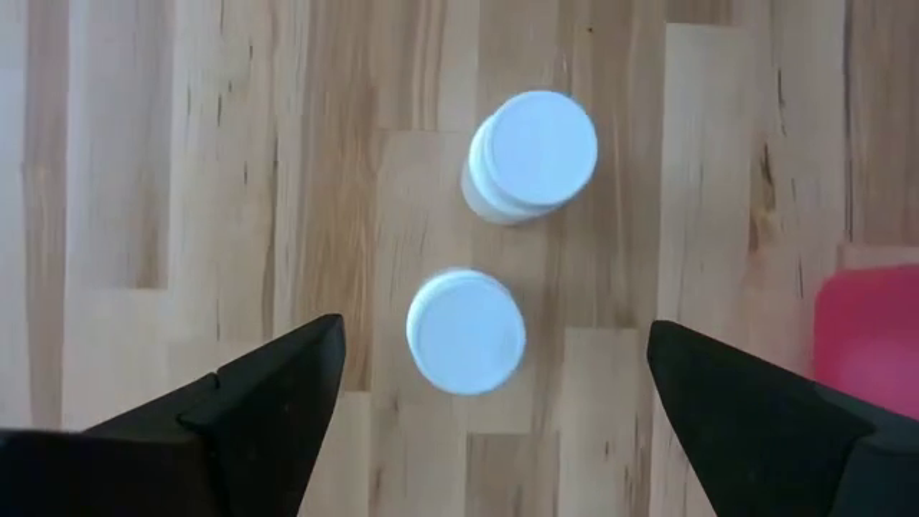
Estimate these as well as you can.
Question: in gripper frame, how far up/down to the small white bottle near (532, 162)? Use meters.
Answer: up: 0.035

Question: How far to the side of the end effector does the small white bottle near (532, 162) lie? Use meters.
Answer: right: 0.011

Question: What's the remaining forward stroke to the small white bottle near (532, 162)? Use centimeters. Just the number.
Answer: 4.9

